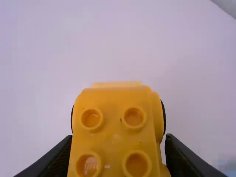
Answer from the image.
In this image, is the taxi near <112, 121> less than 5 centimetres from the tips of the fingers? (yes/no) yes
